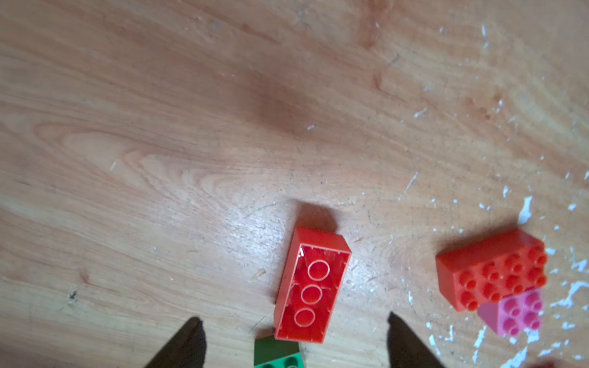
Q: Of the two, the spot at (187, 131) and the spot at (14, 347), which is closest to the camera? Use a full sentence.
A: Of the spot at (187, 131) and the spot at (14, 347), the camera is closer to the spot at (187, 131).
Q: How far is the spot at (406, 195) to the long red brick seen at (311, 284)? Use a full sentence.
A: The real-world distance between the spot at (406, 195) and the long red brick seen at (311, 284) is approximately 81 mm.
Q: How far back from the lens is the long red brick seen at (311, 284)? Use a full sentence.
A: The distance between the lens and the long red brick seen at (311, 284) is 153 mm.
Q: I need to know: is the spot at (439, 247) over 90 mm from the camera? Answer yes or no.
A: Yes.
